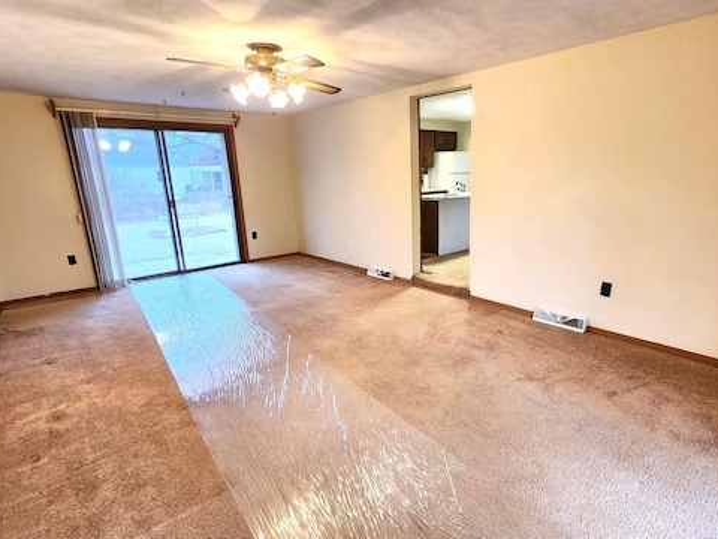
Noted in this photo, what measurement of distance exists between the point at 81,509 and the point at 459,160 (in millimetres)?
6479

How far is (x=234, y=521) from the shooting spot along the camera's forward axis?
64.6 inches

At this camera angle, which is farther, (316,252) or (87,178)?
(316,252)

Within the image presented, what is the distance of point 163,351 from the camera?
3.32 m

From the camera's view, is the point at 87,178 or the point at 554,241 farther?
the point at 87,178

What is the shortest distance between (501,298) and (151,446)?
2.98 metres

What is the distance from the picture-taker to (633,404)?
212cm

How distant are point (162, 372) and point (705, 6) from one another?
4081mm

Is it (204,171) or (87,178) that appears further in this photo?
(204,171)

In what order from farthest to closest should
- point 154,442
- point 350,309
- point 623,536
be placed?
1. point 350,309
2. point 154,442
3. point 623,536

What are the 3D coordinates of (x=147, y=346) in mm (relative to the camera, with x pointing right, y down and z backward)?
(-1682, 623, -3435)

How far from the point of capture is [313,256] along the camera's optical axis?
655 cm

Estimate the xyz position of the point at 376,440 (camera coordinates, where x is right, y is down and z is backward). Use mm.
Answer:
(99, 876, -2034)

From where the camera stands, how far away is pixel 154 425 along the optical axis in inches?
91.7

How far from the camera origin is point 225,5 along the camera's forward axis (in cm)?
215

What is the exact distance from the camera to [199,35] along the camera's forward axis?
2.60 meters

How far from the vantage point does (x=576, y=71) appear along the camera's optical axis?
2.80 m

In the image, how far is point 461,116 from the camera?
20.7 feet

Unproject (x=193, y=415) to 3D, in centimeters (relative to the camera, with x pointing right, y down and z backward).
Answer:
(-93, 84, -241)

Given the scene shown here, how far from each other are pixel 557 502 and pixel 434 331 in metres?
1.83

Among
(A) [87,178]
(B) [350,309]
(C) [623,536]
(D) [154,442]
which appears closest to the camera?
(C) [623,536]

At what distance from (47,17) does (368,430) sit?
9.22 feet

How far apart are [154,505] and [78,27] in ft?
8.56
